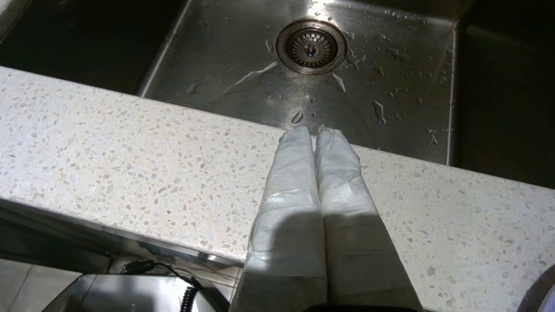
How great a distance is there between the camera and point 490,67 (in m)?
0.450

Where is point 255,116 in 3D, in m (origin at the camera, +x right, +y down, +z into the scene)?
(-0.035, -0.061, 0.531)

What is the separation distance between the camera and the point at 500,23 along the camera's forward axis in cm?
45.3

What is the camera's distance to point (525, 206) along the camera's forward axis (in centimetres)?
22.3

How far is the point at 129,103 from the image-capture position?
0.835ft

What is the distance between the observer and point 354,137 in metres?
0.513

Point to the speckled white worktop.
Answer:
[124, 154]

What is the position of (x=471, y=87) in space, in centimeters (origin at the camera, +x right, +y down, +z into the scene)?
(28.4, -10.0, 49.4)

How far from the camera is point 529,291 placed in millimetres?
199

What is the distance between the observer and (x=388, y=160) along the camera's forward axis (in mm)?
239

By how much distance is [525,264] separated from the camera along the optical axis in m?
0.206
